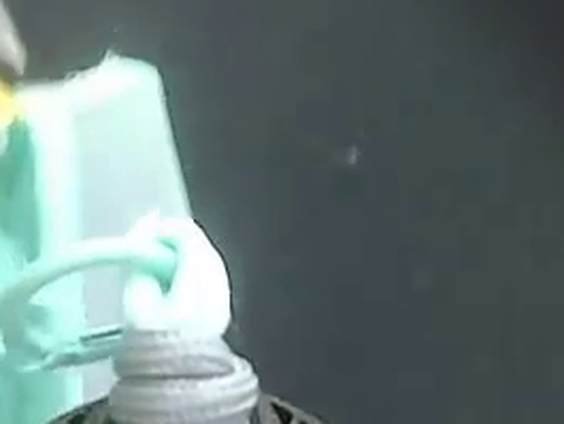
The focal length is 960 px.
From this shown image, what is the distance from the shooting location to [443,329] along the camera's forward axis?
0.38 metres

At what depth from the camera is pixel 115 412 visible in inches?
4.31

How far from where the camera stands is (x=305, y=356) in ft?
1.16

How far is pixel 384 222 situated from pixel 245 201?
60 millimetres

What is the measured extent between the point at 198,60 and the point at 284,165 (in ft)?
0.18

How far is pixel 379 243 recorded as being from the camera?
0.39m

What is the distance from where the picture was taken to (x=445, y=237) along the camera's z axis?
402 millimetres

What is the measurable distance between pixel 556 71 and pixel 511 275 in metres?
0.11

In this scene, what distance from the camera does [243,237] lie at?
36.5 centimetres

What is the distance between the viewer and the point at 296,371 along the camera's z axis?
13.80 inches

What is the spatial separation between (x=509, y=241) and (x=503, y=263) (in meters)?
0.01

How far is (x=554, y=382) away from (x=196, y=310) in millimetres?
313

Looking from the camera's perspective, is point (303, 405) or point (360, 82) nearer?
point (303, 405)

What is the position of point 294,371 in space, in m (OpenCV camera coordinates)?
(0.005, 0.058, 0.350)

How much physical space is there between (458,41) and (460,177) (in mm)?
70

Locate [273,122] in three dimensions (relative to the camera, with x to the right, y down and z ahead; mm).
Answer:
(-4, -36, 392)

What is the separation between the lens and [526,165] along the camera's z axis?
17.11 inches

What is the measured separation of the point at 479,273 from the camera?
1.314ft

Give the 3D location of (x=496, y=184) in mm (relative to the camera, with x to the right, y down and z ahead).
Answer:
(93, -12, 423)
